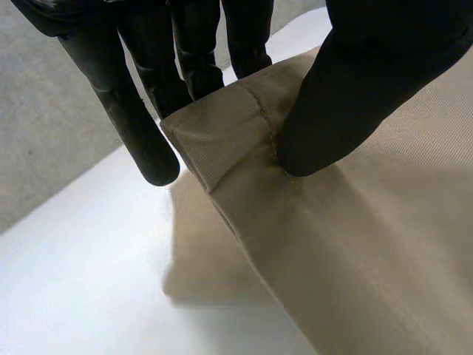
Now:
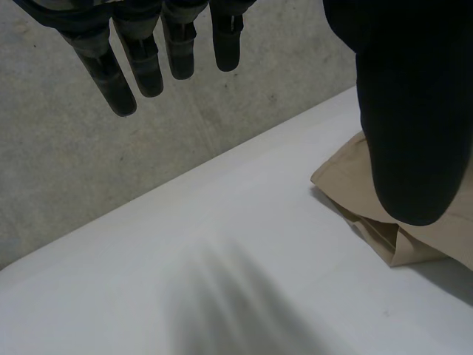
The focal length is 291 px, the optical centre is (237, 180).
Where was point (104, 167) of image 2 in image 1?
[10, 165]
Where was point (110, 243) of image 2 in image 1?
[41, 252]
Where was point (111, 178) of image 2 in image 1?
[23, 176]
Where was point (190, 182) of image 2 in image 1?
[117, 165]
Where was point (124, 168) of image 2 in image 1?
[36, 162]
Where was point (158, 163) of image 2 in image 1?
[76, 149]
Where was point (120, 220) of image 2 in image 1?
[47, 222]
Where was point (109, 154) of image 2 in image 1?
[12, 149]
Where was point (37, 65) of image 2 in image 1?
out of view
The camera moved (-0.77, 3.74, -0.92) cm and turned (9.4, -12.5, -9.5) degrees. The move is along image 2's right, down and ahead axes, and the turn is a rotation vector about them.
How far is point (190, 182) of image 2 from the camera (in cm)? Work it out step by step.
Match in image 1: (117, 165)
Lens distortion: small
Corrected for the turn = (117, 165) rotated by (-9.4, 12.5, 9.5) degrees = (186, 199)
Shift in y = 199 - 182 = 17 px
Pixels from centre = 199 - 180 = 19 px
Depth = (focal length × move down - pixels from centre × move ahead) / shift = (291 × 3.74 - 19 × (-0.92)) / 17 = (1088.34 - (-17.48)) / 17 = 1105.82 / 17 = 65.0 cm
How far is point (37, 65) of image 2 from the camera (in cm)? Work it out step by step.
Match in image 1: out of view, so can't triangulate
Estimated depth ≈ 58.6 cm
